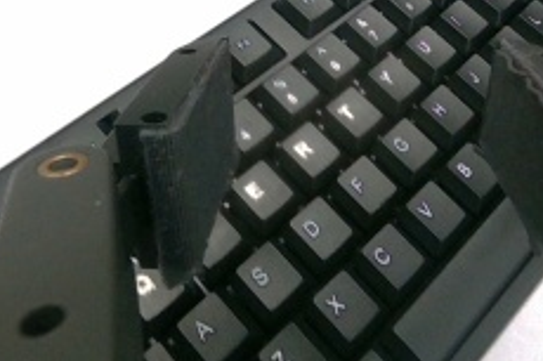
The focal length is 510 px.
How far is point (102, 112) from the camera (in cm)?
14.9
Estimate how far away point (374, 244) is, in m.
0.141
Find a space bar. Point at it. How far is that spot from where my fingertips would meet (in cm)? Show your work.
Where the fingertips would meet: pixel (348, 102), depth ≈ 10.8 cm
Space bar: pixel (442, 317), depth ≈ 13.6 cm
Ahead = object depth - fingertip depth = 13.6 - 10.8 = 2.8 cm
Right of the fingertips ≈ 2.6 cm
Down from the fingertips ≈ 5.6 cm
Distance = sqrt(ahead^2 + right^2 + down^2) = sqrt(2.8^2 + 2.6^2 + 5.6^2) = 6.8 cm
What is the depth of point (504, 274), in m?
0.144
